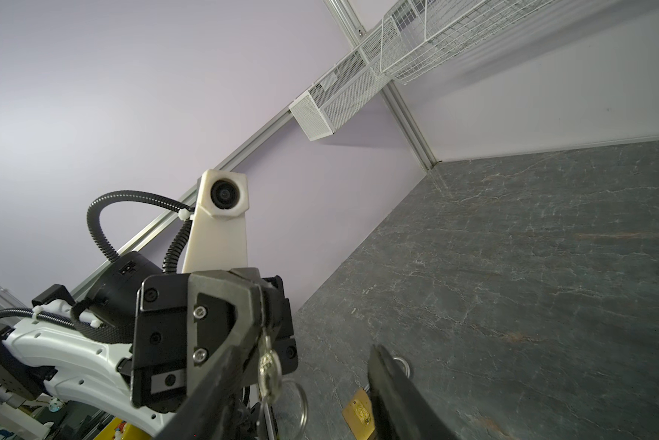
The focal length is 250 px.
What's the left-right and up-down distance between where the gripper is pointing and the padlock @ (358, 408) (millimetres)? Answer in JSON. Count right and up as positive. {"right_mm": 79, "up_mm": -299}
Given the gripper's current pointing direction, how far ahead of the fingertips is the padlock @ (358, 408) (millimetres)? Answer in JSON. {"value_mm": 139}
